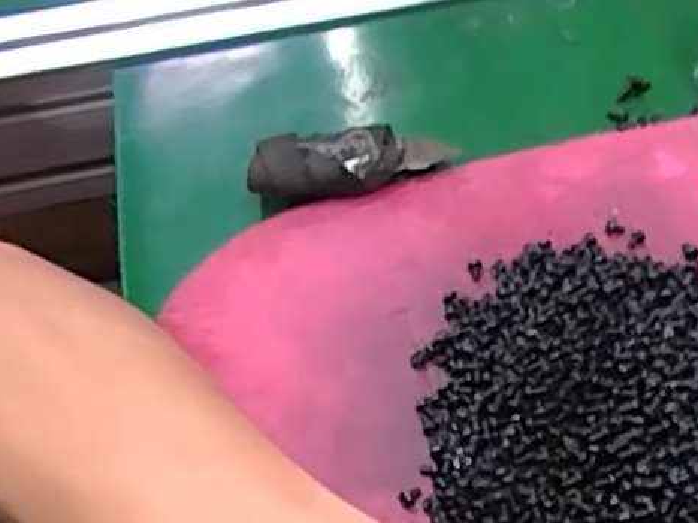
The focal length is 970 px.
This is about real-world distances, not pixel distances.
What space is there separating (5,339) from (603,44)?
249 millimetres

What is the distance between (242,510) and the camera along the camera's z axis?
20.1cm

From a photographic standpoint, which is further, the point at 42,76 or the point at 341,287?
the point at 42,76

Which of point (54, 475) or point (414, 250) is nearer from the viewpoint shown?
point (54, 475)

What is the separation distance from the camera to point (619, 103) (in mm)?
363

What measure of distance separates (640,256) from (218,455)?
16.0 centimetres

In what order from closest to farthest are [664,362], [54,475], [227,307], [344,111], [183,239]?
1. [54,475]
2. [664,362]
3. [227,307]
4. [183,239]
5. [344,111]

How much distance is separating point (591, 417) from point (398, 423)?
56 millimetres

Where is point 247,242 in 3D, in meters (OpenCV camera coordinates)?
(-0.034, -0.006, 0.329)

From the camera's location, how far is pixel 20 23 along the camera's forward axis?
436 mm

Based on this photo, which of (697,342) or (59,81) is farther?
(59,81)

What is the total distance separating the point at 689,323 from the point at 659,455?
0.151ft

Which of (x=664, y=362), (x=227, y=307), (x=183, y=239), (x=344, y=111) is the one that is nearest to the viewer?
(x=664, y=362)

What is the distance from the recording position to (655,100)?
14.37 inches

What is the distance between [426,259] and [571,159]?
67 mm

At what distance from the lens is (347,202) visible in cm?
33.5

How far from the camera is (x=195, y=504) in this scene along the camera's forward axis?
20.3cm

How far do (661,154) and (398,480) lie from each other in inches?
6.02

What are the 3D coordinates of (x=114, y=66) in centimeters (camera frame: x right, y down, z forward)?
(-9.8, -8.2, 40.8)

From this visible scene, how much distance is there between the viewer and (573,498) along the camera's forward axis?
0.26 metres

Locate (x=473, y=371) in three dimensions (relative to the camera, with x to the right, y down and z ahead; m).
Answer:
(0.037, 0.033, 0.285)

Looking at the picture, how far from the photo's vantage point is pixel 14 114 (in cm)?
43.1

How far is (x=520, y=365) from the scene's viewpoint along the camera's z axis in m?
0.28
